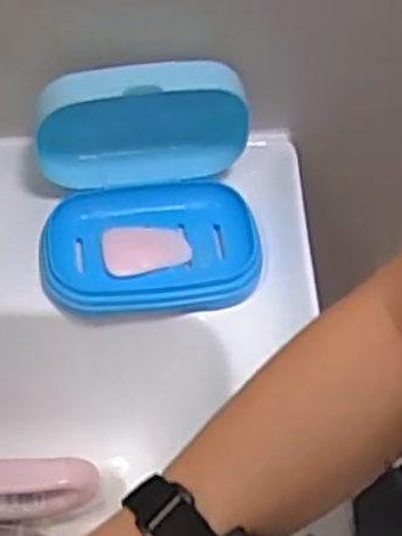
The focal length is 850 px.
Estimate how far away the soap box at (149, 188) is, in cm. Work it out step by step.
Edges: (153, 62), (153, 313)
Actual span ≈ 16.8 cm
Span in pixels = 313 − 62 = 251 px
Distance = focal length × actual span / span in pixels = 850 × 16.8 / 251 = 56.9 cm
